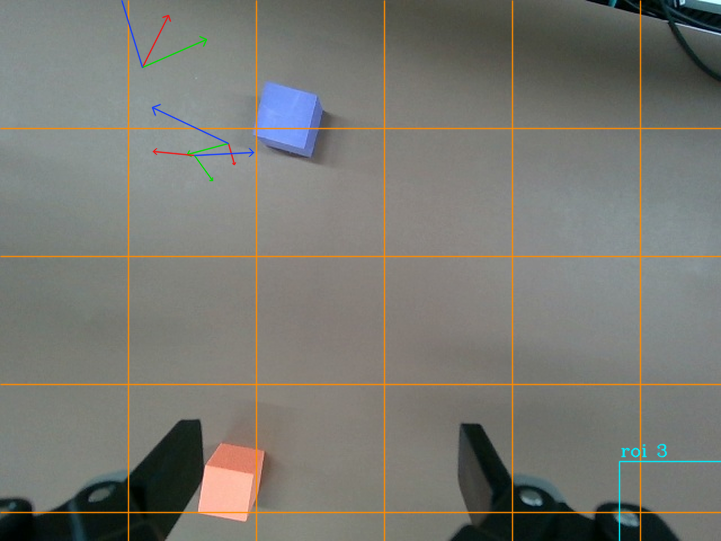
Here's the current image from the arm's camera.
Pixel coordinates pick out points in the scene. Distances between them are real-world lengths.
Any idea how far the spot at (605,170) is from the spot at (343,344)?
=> 15.6 inches
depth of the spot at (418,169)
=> 21.3 inches
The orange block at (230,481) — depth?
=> 20.7 inches
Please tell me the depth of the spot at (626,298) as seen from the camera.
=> 22.0 inches
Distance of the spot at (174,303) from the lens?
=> 22.1 inches
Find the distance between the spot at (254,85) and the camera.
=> 20.9 inches
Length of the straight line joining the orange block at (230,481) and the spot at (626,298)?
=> 21.6 inches
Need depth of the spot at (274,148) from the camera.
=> 21.2 inches
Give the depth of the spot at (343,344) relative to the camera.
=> 22.2 inches
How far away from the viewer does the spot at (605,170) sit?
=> 21.3 inches
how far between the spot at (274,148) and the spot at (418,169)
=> 7.1 inches
